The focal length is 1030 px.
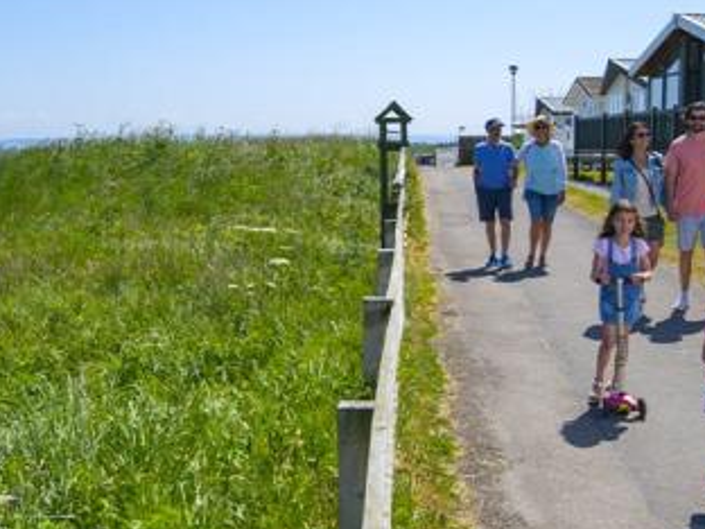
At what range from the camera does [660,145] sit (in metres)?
26.2

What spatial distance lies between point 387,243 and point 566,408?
3.95 m

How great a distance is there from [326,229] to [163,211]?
5.40 metres

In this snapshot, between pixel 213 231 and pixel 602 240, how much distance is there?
9.88 meters

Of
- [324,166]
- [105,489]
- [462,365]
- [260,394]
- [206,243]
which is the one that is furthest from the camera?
[324,166]

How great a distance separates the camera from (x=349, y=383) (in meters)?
7.66

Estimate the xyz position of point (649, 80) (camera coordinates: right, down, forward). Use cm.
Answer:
(1085, -678, 3792)

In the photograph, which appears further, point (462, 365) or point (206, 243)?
point (206, 243)

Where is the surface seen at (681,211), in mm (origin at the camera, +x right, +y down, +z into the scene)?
(3158, -526, 10084)

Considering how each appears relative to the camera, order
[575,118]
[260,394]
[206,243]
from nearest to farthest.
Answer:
[260,394] < [206,243] < [575,118]

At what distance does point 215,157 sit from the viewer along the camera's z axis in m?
26.7

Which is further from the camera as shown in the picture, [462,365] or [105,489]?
[462,365]

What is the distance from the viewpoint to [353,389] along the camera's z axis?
7514 millimetres

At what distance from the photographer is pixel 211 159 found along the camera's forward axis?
2636 cm

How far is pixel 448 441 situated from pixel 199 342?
3079 millimetres

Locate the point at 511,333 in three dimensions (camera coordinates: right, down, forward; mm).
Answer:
(1542, 658, 10212)

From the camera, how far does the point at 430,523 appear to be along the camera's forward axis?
5585 millimetres

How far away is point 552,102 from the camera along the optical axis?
67634mm

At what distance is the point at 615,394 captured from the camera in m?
7.40

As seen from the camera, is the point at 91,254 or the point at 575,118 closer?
the point at 91,254

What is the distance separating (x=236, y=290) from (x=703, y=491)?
6.18m

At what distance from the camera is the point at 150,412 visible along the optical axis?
709cm

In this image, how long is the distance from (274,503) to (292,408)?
1662 mm
